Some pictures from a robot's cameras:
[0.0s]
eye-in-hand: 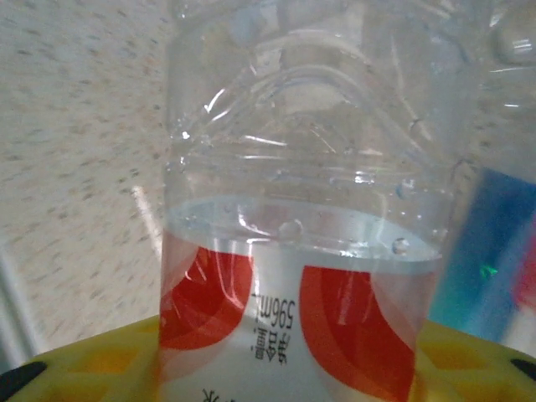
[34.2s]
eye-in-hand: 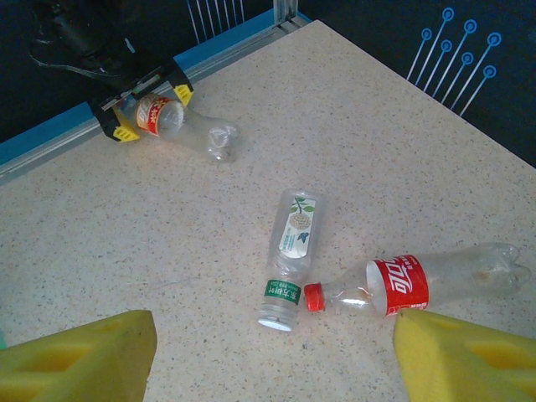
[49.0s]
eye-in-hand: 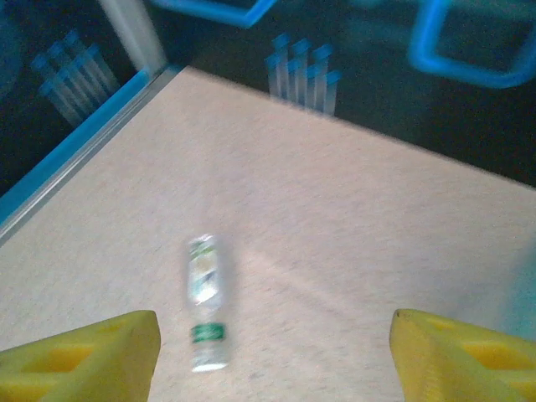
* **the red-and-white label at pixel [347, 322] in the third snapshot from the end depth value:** 5.6 centimeters
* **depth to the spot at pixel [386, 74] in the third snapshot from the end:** 15.3 centimeters
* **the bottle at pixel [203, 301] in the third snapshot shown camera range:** 39.0 centimeters
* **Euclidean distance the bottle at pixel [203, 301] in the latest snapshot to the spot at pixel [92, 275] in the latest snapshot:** 20.8 centimeters
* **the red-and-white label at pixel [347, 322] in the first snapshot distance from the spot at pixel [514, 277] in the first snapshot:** 15.0 centimeters
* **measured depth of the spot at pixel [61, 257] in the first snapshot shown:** 17.0 centimeters
